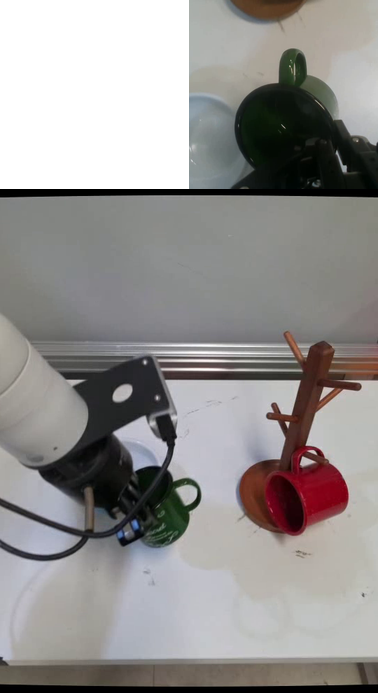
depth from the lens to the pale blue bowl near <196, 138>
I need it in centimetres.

35.9 cm

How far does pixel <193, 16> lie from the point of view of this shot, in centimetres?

39.3 cm

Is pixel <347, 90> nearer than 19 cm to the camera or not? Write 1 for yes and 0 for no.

0

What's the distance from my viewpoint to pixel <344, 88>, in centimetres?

35.6 cm

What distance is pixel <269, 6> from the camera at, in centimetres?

36.6 cm

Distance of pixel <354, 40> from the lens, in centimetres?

36.2 cm

